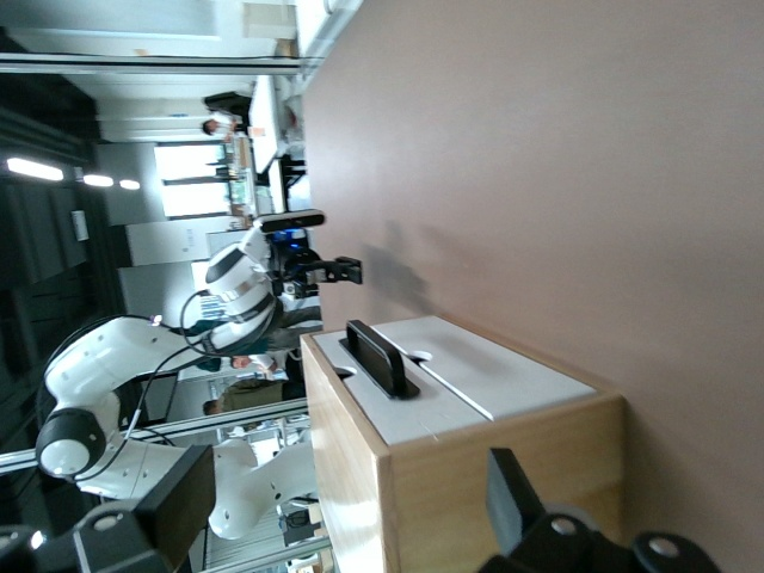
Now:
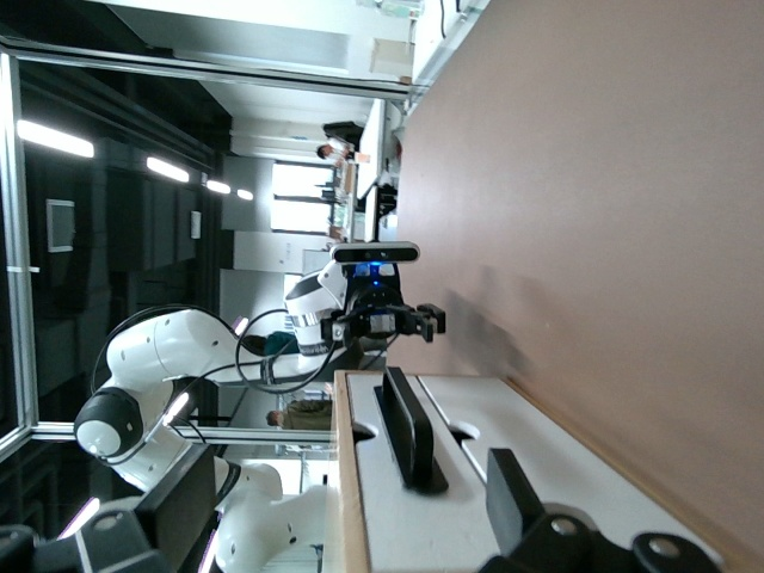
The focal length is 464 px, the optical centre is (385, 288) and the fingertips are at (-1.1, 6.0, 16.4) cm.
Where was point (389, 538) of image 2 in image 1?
[391, 427]
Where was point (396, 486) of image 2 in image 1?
[384, 398]
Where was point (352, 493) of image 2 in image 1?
[355, 409]
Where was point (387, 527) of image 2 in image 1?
[387, 421]
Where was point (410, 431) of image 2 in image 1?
[384, 360]
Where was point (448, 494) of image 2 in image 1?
[421, 395]
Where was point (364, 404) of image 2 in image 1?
[336, 354]
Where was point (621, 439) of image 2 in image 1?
[532, 338]
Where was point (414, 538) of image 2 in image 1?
[408, 423]
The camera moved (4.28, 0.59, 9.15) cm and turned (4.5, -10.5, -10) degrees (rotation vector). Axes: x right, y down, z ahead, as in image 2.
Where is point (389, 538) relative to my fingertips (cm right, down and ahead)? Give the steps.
Same point in image 1: (391, 427)
Lens distortion: small
With the camera's turn undone = (391, 427) rotated by (-4.5, 10.5, 10) degrees = (449, 477)
Shift in y = 477 - 538 = -61 px
Pixels from centre = 477 - 288 = 189 px
Depth = (focal length * move down - pixels from centre * move ahead) / shift = (464 * 0.59 - 189 * 9.15) / (-61) = (273.76 - 1729.35) / (-61) = -1455.59 / (-61) = 23.9 cm
Right of the camera = (x - centre x) * depth / focal length = (389 - 385) * 23.9 / 464 = 0.2 cm
Down from the camera = (y - centre y) * depth / focal length = (538 - 288) * 23.9 / 464 = 12.9 cm
Offset = (right, down, depth) - fingertips = (0.2, 12.9, 23.9) - (-1.1, 6.0, 16.4) = (1.3, 6.9, 7.5) cm
Between the fingers? no
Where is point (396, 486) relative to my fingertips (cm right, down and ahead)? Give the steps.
Same point in image 1: (384, 398)
Lens distortion: small
With the camera's turn undone = (384, 398) rotated by (-4.5, 10.5, 10) degrees = (447, 445)
Shift in x = 447 - 396 = 51 px
Pixels from centre = 447 - 385 = 62 px
Depth = (focal length * move right - pixels from centre * move ahead) / shift = (464 * 4.28 - 62 * 9.15) / 51 = (1985.92 - 567.3) / 51 = 1418.62 / 51 = 27.8 cm
Right of the camera = (x - centre x) * depth / focal length = (396 - 385) * 27.8 / 464 = 0.7 cm
Down from the camera = (y - centre y) * depth / focal length = (486 - 288) * 27.8 / 464 = 11.9 cm
Offset = (right, down, depth) - fingertips = (0.7, 11.9, 27.8) - (-1.1, 6.0, 16.4) = (1.8, 5.9, 11.4) cm
Between the fingers? no
